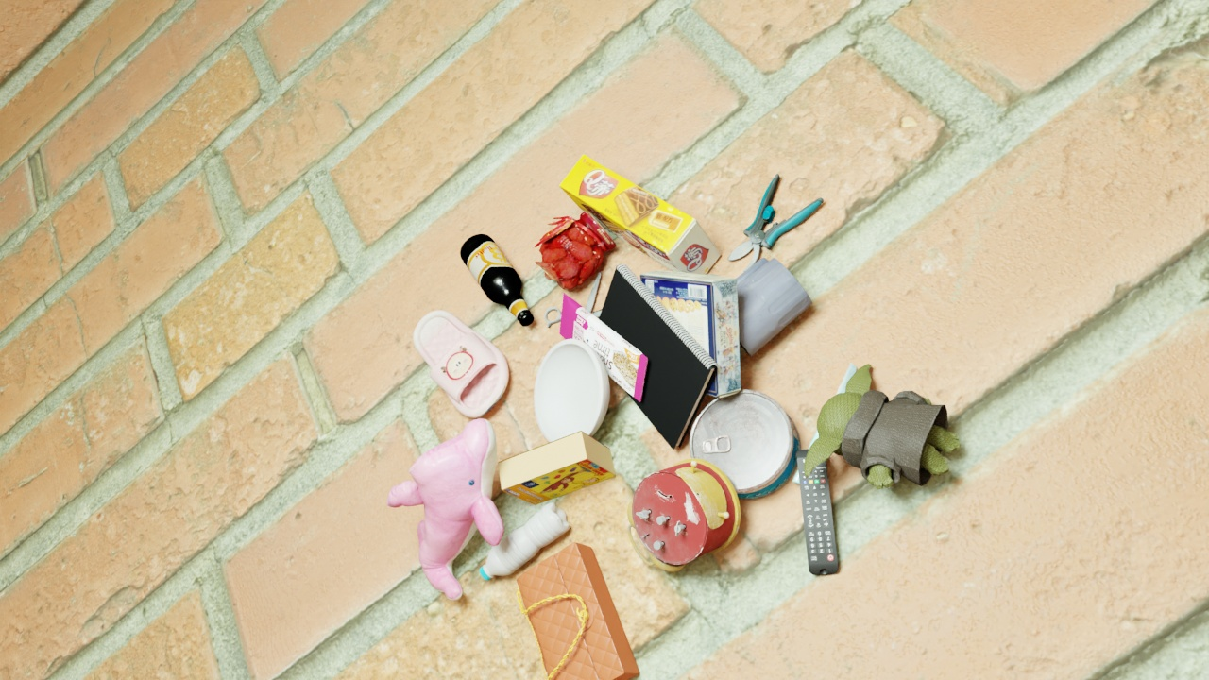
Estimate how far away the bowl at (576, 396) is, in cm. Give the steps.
Edges: (571, 339), (571, 434)
Physical span ≈ 13.1 cm
Apparent span = 434 - 339 = 95 px
Focal length ≈ 870 px
Distance from the camera = focal length × physical span / apparent span = 870 × 13.1 / 95 = 120.0 cm
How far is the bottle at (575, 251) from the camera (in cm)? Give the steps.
Edges: (592, 218), (549, 278)
Physical span ≈ 11.0 cm
Apparent span = √((592 - 549)² + (278 - 218)²) = 74 px
Distance from the camera = focal length × physical span / apparent span = 870 × 11.0 / 74 = 129.3 cm
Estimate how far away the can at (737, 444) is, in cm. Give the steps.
Edges: (705, 406), (790, 477)
Physical span ≈ 13.6 cm
Apparent span = √((790 - 705)² + (477 - 406)²) = 111 px
Distance from the camera = focal length × physical span / apparent span = 870 × 13.6 / 111 = 106.6 cm
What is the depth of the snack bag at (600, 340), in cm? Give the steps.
Edges: (564, 294), (640, 402)
Physical span ≈ 18.1 cm
Apparent span = √((640 - 564)² + (402 - 294)²) = 132 px
Distance from the camera = focal length × physical span / apparent span = 870 × 18.1 / 132 = 119.3 cm
